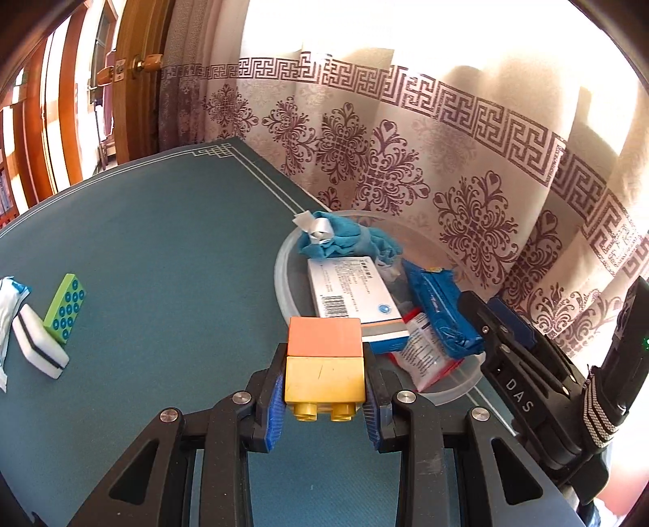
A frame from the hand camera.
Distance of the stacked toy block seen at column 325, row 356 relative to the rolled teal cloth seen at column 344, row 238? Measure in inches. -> Estimated: 5.8 in.
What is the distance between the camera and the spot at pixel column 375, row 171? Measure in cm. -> About 27.3 cm.
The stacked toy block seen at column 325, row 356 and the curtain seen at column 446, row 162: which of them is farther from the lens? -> The curtain is the more distant one.
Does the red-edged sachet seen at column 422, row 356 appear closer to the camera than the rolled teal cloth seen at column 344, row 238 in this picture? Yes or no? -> yes
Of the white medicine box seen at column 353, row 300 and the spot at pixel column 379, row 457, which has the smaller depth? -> Closer: the spot at pixel column 379, row 457
